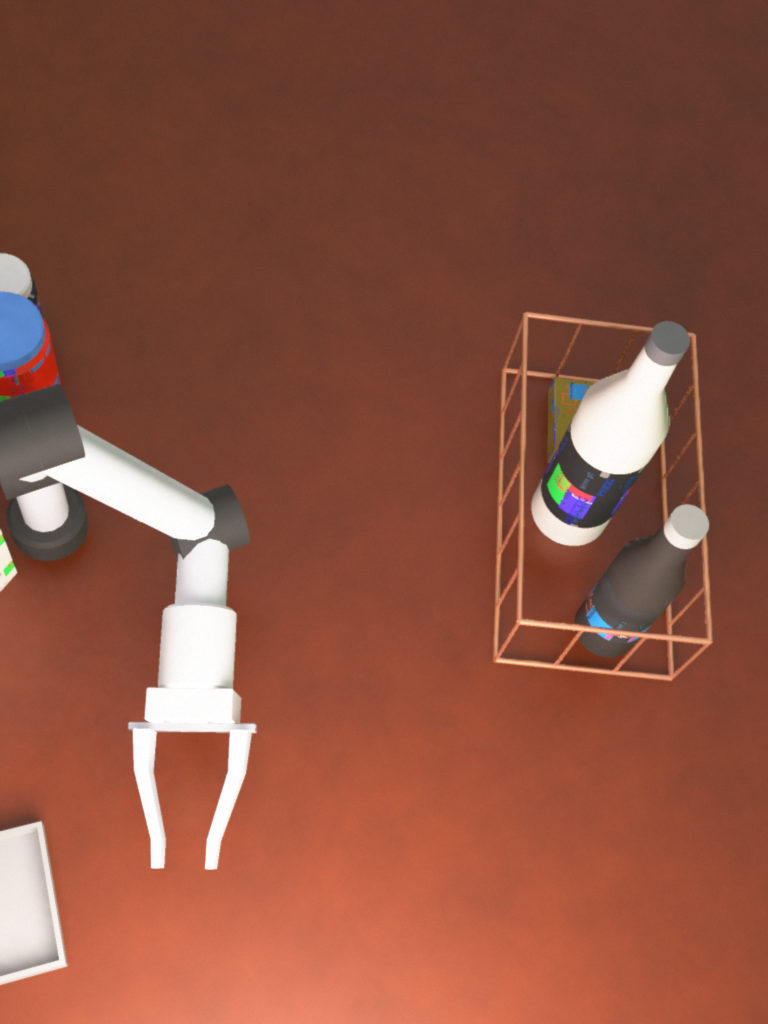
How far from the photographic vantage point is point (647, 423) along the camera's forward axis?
0.991 meters

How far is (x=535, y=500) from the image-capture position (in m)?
1.174

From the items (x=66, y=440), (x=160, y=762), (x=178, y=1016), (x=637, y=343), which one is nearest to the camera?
(x=66, y=440)

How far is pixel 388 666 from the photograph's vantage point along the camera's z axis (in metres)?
1.101

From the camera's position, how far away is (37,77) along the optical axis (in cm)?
135.0

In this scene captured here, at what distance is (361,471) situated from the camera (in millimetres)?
1184

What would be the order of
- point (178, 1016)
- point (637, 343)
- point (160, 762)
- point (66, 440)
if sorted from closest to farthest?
point (66, 440), point (178, 1016), point (160, 762), point (637, 343)

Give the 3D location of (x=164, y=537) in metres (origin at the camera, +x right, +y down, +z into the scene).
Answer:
(-0.203, 0.024, 1.129)

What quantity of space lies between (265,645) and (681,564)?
0.373m

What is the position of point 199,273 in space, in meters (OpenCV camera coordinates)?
(-0.191, -0.247, 1.262)

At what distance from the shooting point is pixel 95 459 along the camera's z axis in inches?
33.26

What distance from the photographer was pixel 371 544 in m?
1.151

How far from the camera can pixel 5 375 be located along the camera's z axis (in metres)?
1.032

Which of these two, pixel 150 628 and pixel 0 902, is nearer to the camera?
pixel 0 902

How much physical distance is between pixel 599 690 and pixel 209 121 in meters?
0.751

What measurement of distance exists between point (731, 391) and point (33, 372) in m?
0.704

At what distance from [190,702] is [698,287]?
29.28 inches

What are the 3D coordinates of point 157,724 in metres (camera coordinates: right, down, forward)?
(-0.176, 0.165, 0.950)

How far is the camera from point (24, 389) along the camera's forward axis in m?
1.057

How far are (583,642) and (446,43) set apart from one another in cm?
75.6

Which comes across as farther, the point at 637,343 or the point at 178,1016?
the point at 637,343

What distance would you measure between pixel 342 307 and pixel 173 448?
239 mm

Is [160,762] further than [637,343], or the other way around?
[637,343]
